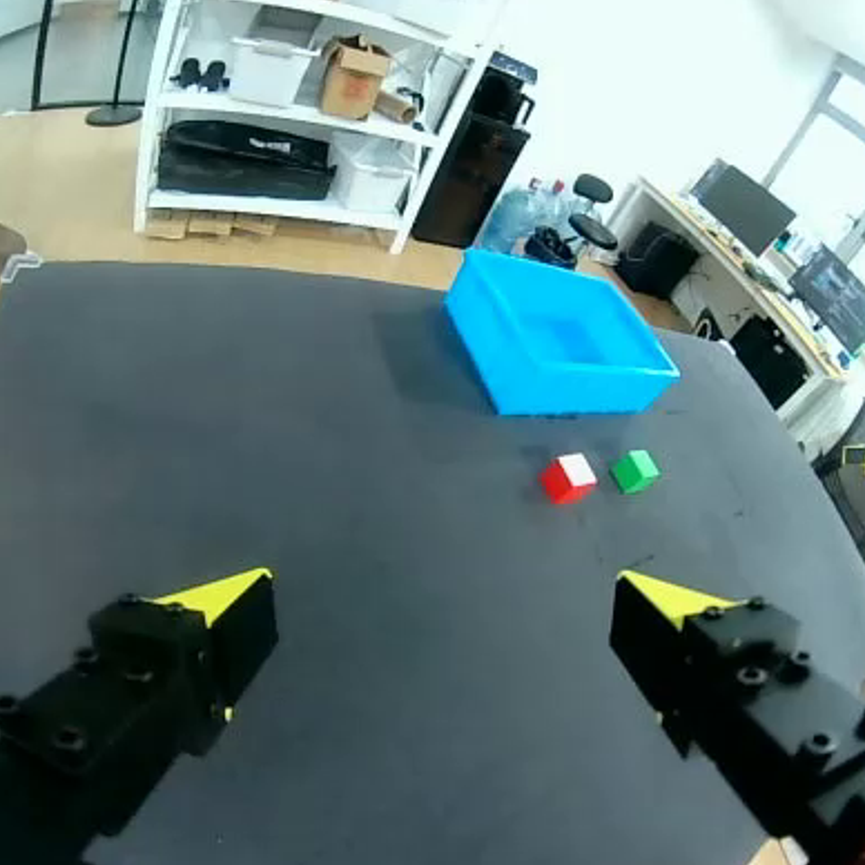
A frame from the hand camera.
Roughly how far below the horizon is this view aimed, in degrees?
44
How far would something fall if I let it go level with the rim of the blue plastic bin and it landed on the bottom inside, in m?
0.065
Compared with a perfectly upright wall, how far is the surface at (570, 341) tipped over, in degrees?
87
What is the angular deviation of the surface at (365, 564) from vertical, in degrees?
90
